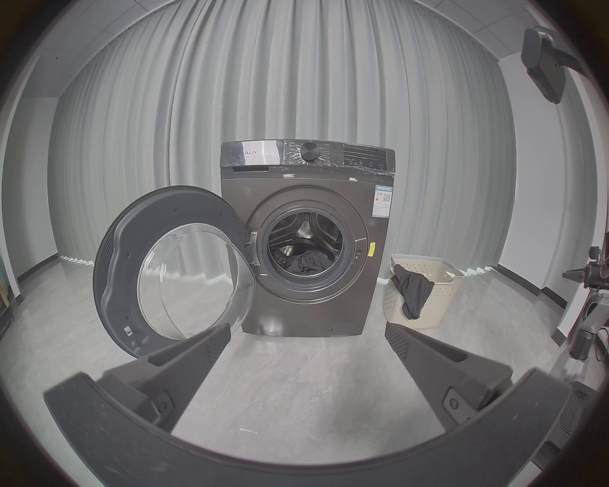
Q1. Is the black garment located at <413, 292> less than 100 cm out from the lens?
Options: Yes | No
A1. Yes

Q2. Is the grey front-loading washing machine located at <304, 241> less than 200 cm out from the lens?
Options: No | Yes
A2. Yes

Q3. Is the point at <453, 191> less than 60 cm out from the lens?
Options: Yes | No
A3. No

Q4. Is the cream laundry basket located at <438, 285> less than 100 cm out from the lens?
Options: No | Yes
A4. Yes

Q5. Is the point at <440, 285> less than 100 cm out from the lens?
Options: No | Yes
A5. Yes

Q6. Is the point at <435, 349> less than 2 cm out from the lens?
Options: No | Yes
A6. No

